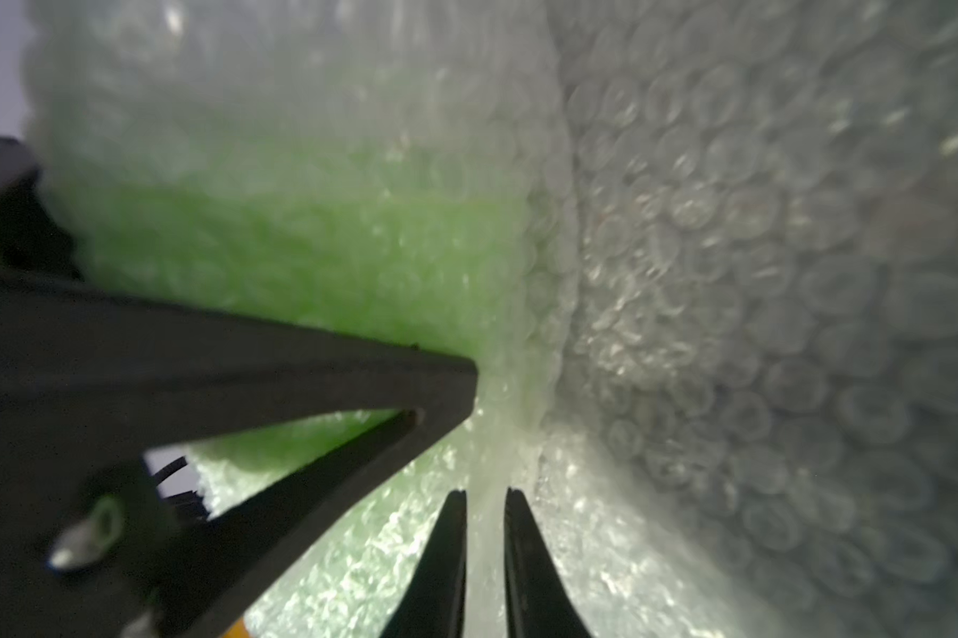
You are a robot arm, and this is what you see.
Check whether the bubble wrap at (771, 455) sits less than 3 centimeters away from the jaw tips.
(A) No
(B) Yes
(A)
